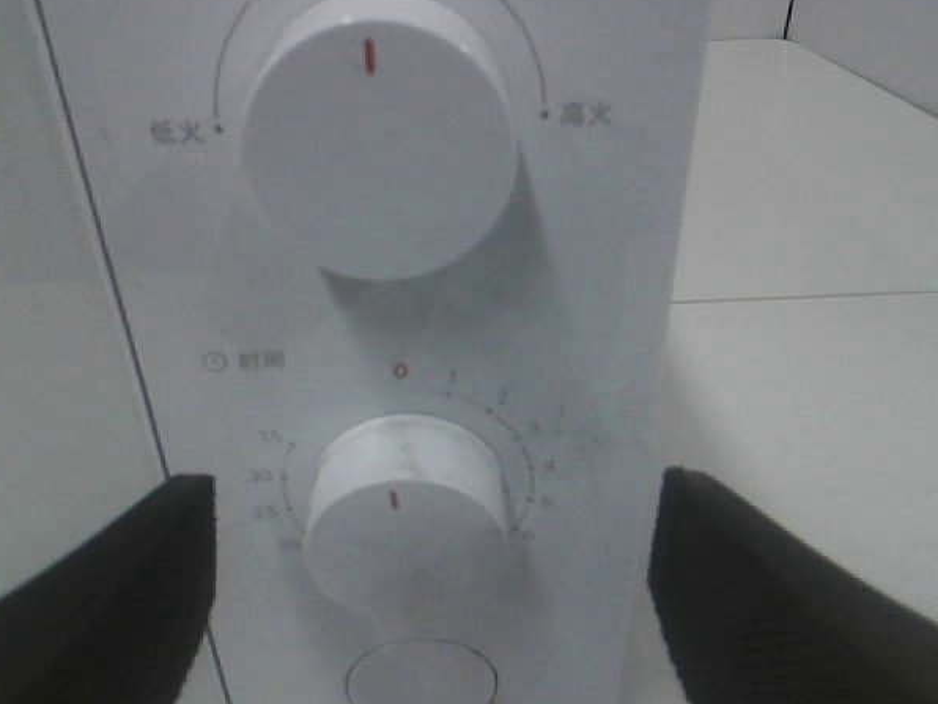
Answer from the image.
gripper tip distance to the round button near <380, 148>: 5.7 cm
